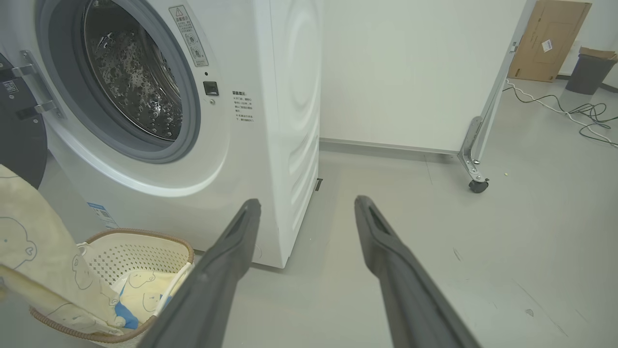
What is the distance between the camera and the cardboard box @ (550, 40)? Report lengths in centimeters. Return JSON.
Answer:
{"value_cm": 177.7}
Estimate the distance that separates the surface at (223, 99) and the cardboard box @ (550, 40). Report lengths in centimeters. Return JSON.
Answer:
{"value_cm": 263.7}
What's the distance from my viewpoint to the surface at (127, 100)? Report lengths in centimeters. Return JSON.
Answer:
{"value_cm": 56.5}
